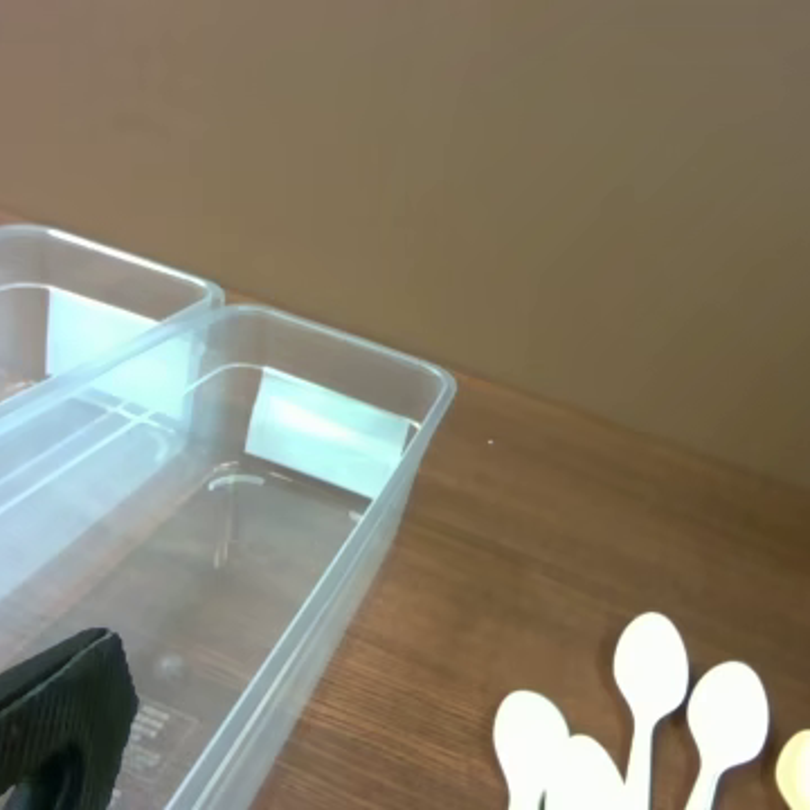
Query: Where does the thin white utensil at (x=532, y=732) sit laterally compared with the fingertips (millimeters)?
Result: Right 20 mm.
Query: According to the camera on the gripper, do we move up or down to point at the thin white utensil at (x=532, y=732)?
Result: Down.
Query: Right or left: which way to slide the gripper toward the white spoon at (x=727, y=716)?
Result: Right.
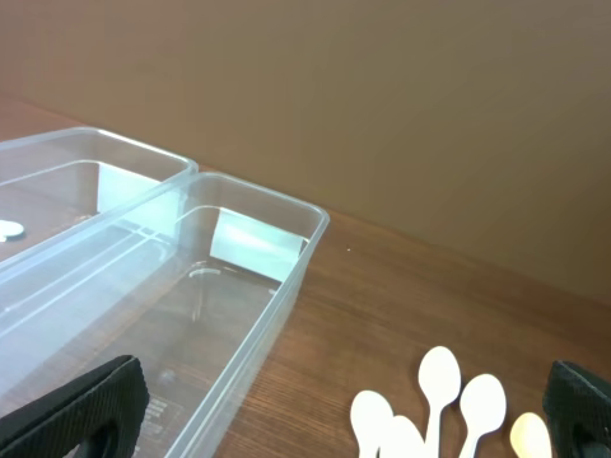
Query: Where does the thin white utensil at (x=372, y=414) sit laterally compared with the fingertips (millimeters)?
Result: Right 20 mm.
Query: According to the camera on the gripper, do we move up or down to point at the thin white utensil at (x=372, y=414)?
Result: Down.
Query: Right or left: which way to slide the gripper toward the white spoon at (x=483, y=405)?
Result: Right.
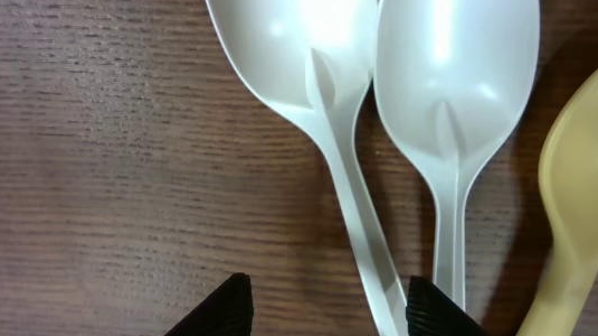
Query: Where does the white spoon at (x=459, y=12) sit laterally compared with the fingertips (millimeters)?
Result: Right 30 mm.
Query: According to the camera on the gripper, do we move up or down to point at the white spoon at (x=459, y=12)?
Result: Up.
